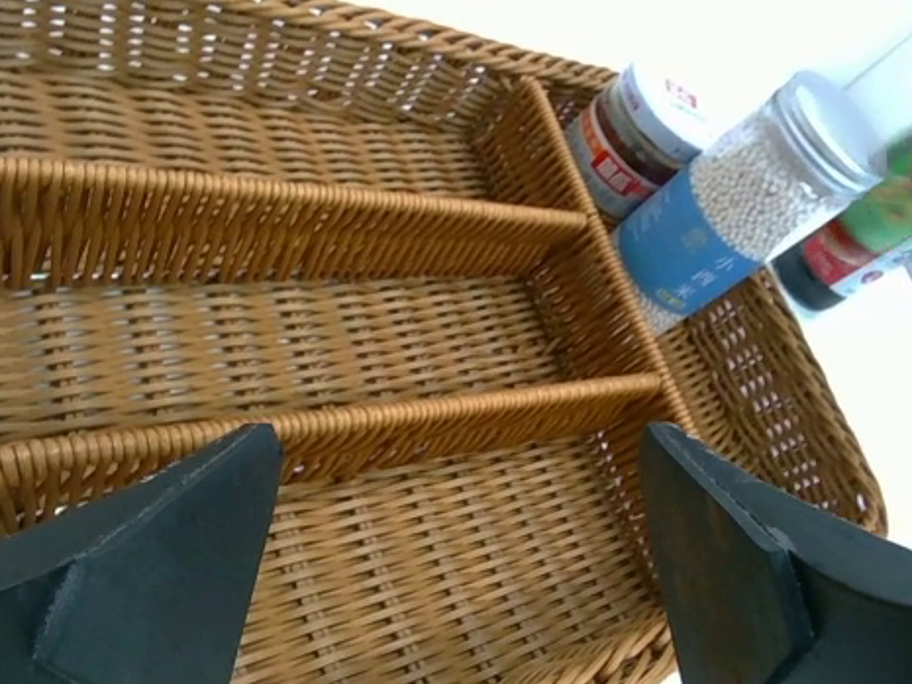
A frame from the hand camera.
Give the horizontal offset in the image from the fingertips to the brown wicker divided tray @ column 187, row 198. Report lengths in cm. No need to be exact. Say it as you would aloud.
left: nine centimetres
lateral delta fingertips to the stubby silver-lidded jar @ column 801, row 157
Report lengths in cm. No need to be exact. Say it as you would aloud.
right: thirteen centimetres
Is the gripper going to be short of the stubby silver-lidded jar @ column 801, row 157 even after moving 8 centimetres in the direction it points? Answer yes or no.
yes
